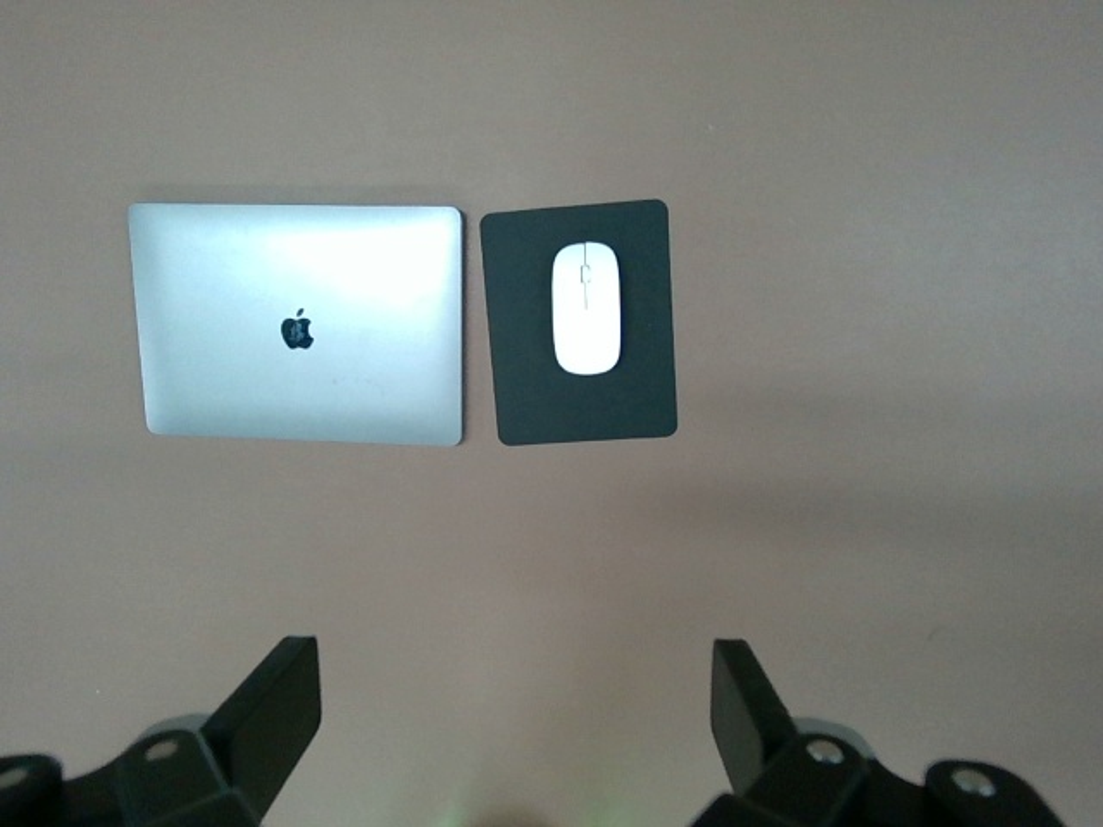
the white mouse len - 11.5 cm
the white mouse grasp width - 5.9 cm
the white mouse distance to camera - 57.7 cm
